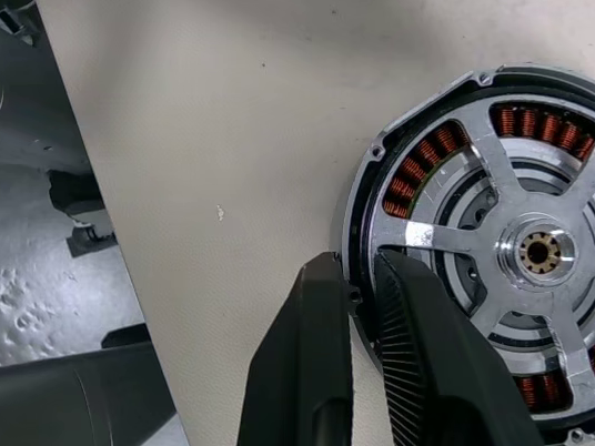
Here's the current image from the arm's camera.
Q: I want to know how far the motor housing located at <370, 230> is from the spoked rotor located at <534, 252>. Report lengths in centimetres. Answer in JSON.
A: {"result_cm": 3.6}
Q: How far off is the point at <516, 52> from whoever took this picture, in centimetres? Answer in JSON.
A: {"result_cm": 14.7}
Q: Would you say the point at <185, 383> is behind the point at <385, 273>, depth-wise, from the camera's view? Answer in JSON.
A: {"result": true}
